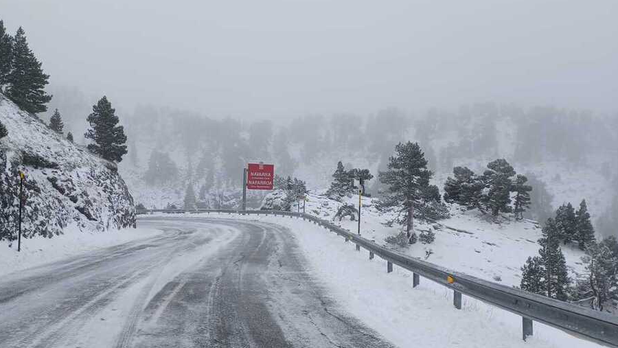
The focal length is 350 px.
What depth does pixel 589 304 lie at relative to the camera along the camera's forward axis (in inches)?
1439

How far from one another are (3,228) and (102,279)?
21.1 feet

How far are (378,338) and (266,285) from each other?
376cm

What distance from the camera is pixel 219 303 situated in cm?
662

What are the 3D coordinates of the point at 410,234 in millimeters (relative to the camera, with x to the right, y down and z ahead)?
(10872, 6456, 37109)

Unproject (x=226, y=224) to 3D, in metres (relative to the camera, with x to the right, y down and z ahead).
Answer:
(-7.47, 4.64, 31.61)

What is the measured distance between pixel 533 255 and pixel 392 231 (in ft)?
55.9

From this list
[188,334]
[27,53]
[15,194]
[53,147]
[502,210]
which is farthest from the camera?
[502,210]

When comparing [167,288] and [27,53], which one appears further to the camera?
[27,53]

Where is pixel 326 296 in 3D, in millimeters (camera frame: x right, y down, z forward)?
(378, 2651, 7467)

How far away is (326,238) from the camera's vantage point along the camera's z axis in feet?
67.0

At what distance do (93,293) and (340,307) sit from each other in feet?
16.6

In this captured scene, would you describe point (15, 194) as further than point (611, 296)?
No

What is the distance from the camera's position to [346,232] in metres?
17.7

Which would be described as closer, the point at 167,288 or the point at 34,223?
the point at 167,288

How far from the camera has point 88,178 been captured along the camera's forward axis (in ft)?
70.9

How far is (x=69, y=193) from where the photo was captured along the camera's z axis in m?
18.1

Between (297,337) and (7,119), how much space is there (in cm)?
2148

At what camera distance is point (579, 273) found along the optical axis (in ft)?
129

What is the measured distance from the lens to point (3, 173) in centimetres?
1297

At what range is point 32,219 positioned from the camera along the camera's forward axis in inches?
540

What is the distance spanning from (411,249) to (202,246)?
1050 inches

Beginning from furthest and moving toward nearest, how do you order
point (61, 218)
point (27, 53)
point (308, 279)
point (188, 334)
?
point (27, 53) > point (61, 218) > point (308, 279) > point (188, 334)
